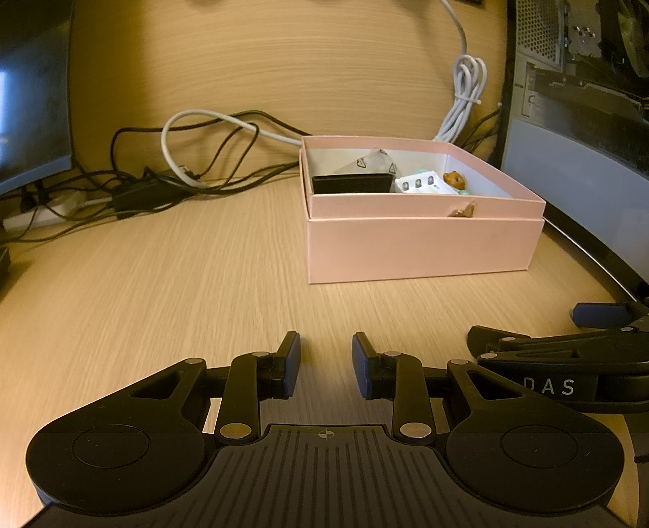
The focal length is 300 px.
> Range to pixel (242, 199) (cm)? Digits only.
35.5
> depth of pixel (205, 388)
(in cm) Digits only.
8.4
> What is the direct line distance between pixel (242, 199) and pixel (345, 490) (cm)? Digits only.
34.8
> Is it more than 3.2 cm from the camera to pixel (345, 490)? Answer yes or no.
Yes.
> Given pixel (182, 356) and pixel (248, 113), return the one closer to the camera.
pixel (182, 356)
> How far away does pixel (103, 146) sit from the point where this was shot (cm)? Digits only.
34.8
